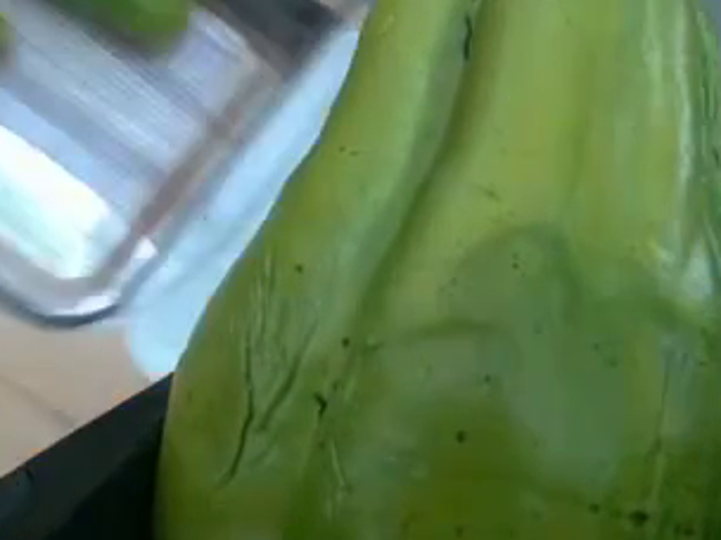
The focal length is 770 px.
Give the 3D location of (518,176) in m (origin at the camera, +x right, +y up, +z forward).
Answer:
(0.015, 0.009, 0.073)

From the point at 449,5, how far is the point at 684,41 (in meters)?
0.025

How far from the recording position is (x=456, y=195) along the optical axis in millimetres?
73

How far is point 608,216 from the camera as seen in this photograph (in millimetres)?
72

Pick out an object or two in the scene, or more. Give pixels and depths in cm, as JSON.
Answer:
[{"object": "green wrinkled toy fruit", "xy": [466, 316], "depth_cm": 6.9}]

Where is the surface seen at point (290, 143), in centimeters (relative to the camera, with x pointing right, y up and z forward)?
(-3.0, 5.4, 32.9)

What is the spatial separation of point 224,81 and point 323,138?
0.252 meters

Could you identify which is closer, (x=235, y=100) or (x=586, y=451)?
(x=586, y=451)

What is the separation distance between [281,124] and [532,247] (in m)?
0.269

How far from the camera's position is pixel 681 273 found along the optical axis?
0.073 metres

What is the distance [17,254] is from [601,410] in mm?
270

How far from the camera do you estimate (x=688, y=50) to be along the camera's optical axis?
0.267 ft

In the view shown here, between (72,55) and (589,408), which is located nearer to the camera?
(589,408)

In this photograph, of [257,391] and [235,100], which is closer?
[257,391]

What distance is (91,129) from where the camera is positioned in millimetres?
304

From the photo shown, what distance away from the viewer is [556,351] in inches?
2.71

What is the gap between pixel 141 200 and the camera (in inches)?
12.15

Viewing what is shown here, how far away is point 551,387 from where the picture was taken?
68 millimetres
